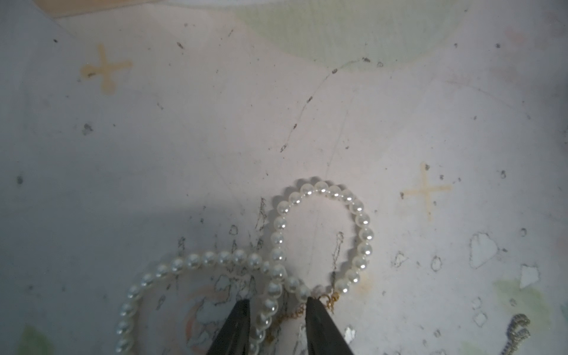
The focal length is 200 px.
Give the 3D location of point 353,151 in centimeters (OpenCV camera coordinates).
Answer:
(4.3, -2.0, 11.3)

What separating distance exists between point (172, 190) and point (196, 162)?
1.8cm

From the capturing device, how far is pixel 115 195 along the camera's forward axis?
3.82 inches

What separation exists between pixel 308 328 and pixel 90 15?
180 mm

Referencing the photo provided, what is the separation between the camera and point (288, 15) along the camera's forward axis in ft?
0.37

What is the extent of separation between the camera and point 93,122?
9.8 centimetres

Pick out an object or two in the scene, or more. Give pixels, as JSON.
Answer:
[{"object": "necklace", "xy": [364, 221]}]

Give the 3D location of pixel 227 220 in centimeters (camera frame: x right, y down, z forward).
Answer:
(-2.6, 1.5, 10.2)

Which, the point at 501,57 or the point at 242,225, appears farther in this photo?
the point at 501,57

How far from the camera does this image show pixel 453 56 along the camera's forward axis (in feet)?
0.41

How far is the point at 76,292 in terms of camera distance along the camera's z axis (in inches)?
3.64

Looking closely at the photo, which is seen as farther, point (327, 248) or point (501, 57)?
point (501, 57)

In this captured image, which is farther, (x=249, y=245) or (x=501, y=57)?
(x=501, y=57)

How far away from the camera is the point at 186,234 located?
0.10m

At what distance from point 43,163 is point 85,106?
0.03m

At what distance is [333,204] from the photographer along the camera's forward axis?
10.9cm

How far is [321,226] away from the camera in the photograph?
0.354ft

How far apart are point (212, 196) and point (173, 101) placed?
50mm
